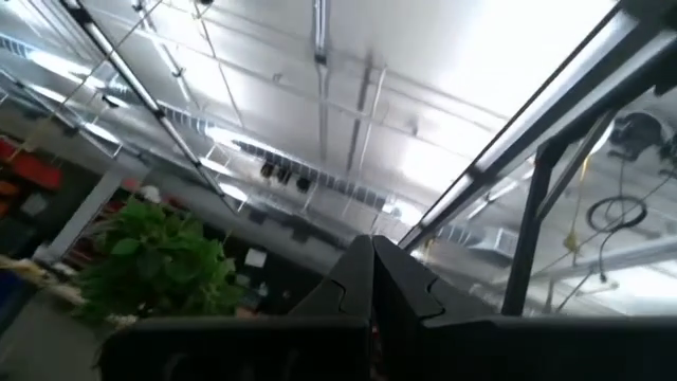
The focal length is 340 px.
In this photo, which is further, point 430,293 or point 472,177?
point 472,177

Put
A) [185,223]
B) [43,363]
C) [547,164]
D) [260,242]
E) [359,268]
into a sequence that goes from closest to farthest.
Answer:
[359,268] → [185,223] → [547,164] → [43,363] → [260,242]

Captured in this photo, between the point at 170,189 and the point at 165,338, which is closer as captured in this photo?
the point at 165,338

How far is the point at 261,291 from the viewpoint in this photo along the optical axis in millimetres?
4909

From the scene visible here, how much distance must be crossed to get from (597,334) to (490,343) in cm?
1.0

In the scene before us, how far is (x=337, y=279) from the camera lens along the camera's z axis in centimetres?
7.4

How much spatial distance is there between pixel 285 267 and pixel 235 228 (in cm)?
97.1

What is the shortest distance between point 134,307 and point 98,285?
0.175ft

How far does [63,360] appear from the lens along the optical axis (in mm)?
2651

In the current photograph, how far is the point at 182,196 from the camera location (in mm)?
5289

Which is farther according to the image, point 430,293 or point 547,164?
point 547,164

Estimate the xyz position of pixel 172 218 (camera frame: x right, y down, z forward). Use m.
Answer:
(-0.227, 0.034, 0.460)

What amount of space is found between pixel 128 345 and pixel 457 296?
55mm

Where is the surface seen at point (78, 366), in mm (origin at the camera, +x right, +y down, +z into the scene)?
(-2065, 1361, 2664)

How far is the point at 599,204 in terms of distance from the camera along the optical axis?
7.893ft

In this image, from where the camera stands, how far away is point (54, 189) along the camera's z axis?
260.2 centimetres

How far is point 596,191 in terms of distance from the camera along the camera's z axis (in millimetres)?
2403

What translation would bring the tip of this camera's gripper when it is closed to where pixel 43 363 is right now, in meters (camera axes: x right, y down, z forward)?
(-2.241, 1.255, 2.436)

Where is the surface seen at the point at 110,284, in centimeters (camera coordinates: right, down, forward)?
(-28.5, 11.2, 41.8)

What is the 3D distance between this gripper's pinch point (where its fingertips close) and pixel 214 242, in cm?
42.4

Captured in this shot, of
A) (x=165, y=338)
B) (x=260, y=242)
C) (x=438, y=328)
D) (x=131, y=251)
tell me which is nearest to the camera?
(x=165, y=338)

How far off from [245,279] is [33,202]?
2.871 m

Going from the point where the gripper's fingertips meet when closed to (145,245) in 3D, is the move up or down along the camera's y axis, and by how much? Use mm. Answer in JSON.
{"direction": "down", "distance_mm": 43}

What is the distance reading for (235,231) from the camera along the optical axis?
5200mm

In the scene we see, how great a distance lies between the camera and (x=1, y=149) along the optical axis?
2.378 meters

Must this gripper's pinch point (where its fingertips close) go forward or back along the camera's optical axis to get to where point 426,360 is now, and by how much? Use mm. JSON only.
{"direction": "back", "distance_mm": 52}

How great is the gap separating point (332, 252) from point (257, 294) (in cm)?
125.4
